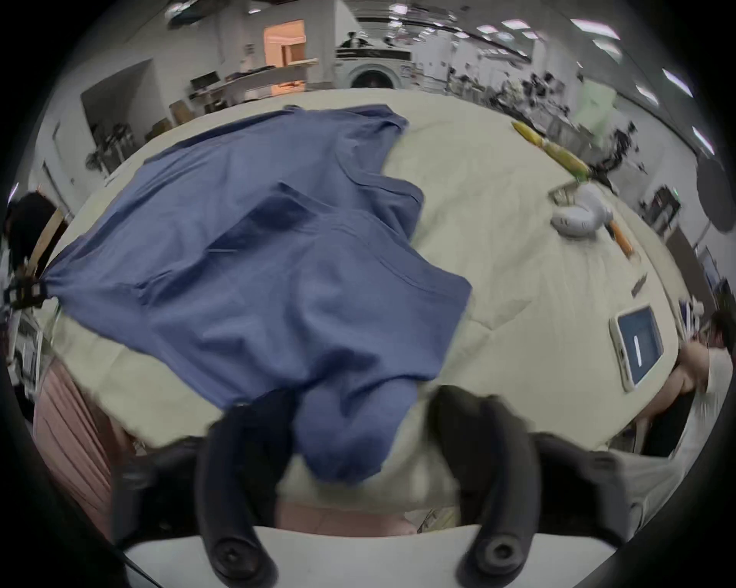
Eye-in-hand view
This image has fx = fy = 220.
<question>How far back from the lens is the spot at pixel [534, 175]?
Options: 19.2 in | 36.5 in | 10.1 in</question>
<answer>10.1 in</answer>
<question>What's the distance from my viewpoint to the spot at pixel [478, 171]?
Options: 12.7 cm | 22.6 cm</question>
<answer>22.6 cm</answer>
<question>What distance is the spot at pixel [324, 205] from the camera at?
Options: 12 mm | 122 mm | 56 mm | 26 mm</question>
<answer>122 mm</answer>
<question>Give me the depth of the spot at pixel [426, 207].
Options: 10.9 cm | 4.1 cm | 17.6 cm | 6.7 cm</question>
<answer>17.6 cm</answer>
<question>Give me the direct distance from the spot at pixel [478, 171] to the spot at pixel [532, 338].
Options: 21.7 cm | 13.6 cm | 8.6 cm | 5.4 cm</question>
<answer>21.7 cm</answer>
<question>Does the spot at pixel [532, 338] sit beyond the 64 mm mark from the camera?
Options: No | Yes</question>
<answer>Yes</answer>
